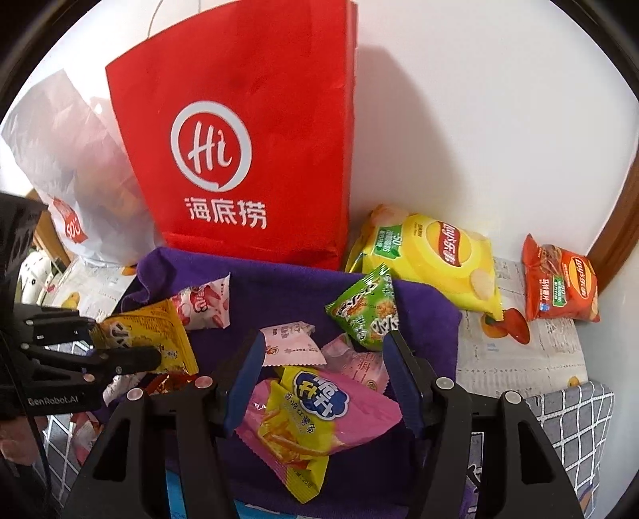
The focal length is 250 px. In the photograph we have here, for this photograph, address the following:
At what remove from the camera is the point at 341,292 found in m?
0.240

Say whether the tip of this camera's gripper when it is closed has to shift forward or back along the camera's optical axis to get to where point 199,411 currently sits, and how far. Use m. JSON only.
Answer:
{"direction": "back", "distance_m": 0.070}

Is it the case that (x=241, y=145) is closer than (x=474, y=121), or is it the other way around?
(x=241, y=145)

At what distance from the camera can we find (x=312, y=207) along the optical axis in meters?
0.190

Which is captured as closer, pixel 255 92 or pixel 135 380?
pixel 255 92

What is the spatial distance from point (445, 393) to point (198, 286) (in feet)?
0.812

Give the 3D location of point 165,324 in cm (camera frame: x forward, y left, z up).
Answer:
(15.7, 12.3, -4.1)

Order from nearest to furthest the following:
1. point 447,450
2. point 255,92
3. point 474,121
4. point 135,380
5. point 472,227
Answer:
point 447,450
point 255,92
point 135,380
point 474,121
point 472,227

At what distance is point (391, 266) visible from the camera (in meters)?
0.238

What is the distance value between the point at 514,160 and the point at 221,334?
0.386 metres

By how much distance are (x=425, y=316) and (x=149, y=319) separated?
23.0 cm

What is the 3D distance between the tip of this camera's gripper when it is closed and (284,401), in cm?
4.8

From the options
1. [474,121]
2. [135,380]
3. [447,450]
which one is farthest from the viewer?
[474,121]

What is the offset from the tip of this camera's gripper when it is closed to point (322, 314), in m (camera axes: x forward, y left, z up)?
(0.109, 0.003, -0.005)

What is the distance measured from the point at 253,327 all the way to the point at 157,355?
0.338 feet

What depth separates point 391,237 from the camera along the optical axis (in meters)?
0.251

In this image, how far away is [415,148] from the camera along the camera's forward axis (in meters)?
0.240

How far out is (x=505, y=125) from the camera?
185 mm

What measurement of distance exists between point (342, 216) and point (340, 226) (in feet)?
0.033

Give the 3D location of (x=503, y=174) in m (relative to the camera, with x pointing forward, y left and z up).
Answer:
(0.228, -0.221, 0.121)

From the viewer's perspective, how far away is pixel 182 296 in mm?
226

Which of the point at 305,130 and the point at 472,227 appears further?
the point at 472,227

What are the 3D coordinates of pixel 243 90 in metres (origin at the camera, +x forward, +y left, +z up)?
(0.126, 0.055, 0.123)

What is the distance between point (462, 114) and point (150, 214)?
398 millimetres

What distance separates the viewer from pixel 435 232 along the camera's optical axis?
0.259 metres

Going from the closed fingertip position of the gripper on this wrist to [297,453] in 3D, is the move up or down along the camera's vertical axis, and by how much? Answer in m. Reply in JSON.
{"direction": "down", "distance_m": 0.066}

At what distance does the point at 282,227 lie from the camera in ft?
0.694
